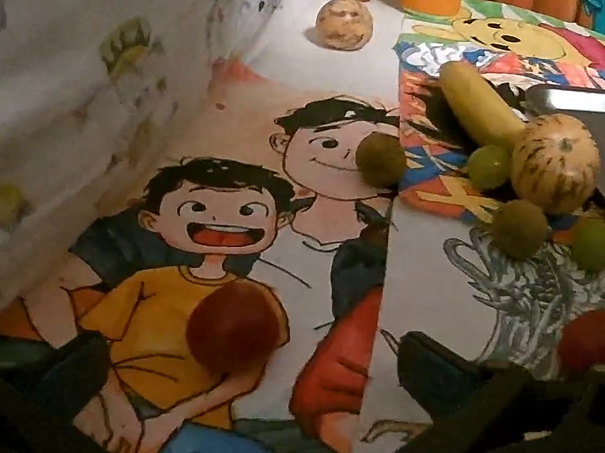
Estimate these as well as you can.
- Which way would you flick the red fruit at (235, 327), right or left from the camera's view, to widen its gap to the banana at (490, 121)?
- left
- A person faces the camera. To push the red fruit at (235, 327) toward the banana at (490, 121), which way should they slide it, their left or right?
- left
